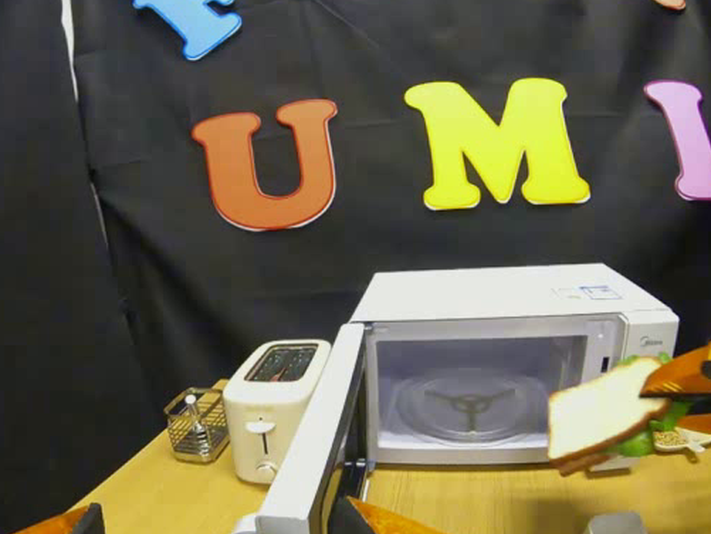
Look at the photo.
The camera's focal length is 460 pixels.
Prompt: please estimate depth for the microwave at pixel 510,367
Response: 69.0 cm.

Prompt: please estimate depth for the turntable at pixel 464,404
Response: 63.7 cm.

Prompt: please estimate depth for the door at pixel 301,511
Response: 21.8 cm.

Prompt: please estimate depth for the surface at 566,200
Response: 84.5 cm.

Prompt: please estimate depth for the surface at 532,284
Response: 61.2 cm.

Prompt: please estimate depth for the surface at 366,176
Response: 87.0 cm.

